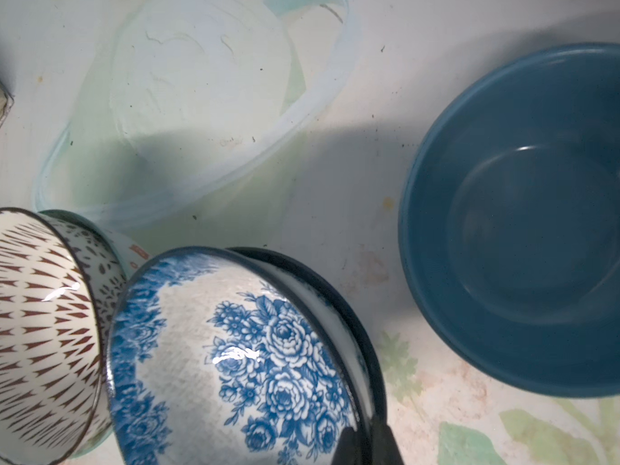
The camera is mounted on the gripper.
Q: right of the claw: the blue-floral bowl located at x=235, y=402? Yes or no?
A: No.
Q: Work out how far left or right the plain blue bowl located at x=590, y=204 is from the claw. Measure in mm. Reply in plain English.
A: 107 millimeters right or so.
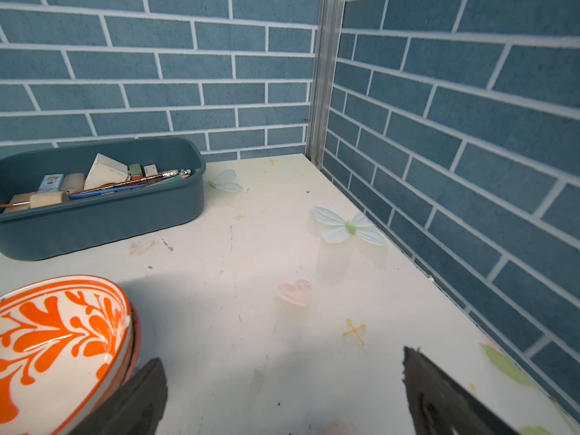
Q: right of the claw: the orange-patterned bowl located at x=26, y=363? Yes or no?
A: No.
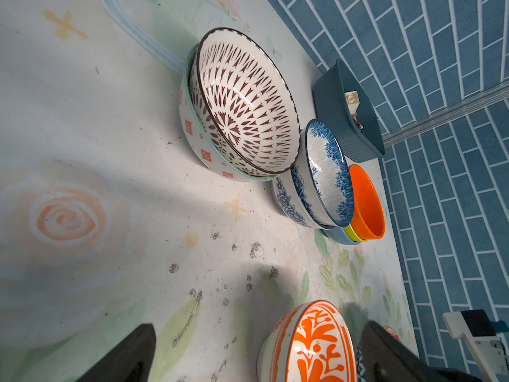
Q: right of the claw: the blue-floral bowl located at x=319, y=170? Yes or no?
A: Yes.
